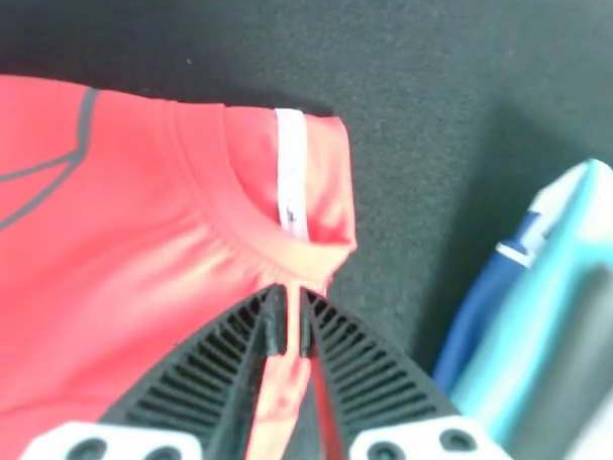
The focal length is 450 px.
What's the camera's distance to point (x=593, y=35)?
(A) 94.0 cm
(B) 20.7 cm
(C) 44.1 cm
B
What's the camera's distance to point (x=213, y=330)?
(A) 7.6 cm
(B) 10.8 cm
B
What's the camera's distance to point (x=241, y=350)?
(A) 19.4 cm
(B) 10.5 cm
B
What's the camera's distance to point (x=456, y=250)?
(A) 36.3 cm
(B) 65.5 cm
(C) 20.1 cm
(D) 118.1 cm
C
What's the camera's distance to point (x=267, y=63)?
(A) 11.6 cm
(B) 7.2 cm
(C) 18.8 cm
C
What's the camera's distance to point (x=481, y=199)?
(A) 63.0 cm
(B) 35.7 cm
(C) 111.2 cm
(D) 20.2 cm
D
